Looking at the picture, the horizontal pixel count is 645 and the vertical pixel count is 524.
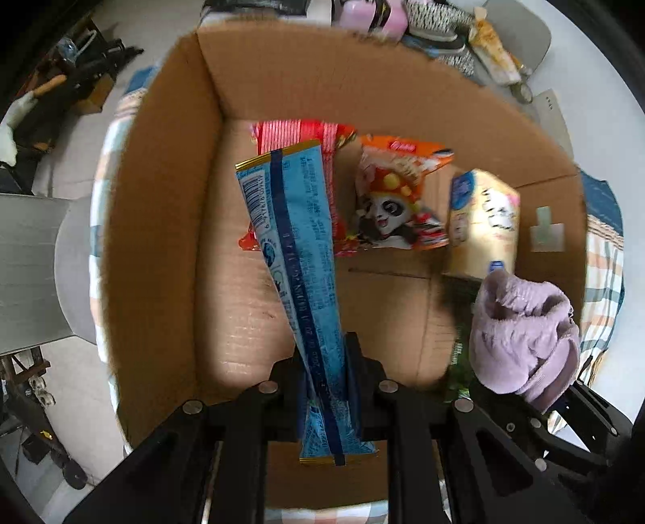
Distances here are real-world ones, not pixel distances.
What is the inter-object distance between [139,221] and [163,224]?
0.96 inches

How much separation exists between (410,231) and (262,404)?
151 millimetres

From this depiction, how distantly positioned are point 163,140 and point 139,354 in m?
0.114

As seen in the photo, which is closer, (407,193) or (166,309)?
(166,309)

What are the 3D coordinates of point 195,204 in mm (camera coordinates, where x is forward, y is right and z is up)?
(156, -94, 52)

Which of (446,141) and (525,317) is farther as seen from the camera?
(446,141)

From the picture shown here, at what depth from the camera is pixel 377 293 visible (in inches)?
8.03

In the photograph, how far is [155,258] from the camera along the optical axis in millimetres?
114

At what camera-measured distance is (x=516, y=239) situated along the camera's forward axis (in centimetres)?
17.5

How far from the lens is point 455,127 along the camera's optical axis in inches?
6.07

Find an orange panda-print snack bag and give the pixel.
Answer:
(399, 198)

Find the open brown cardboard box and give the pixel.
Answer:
[161, 226]

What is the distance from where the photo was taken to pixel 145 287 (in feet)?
0.347

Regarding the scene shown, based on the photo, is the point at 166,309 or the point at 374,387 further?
the point at 166,309

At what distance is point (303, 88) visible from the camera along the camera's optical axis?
0.136 meters

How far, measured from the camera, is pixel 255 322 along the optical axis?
7.30 inches

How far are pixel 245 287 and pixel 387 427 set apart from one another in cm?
14.7

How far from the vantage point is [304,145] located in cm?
10.1

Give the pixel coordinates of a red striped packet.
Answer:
(298,137)

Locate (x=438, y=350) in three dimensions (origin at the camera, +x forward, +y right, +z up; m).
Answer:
(0.220, 0.112, -0.075)
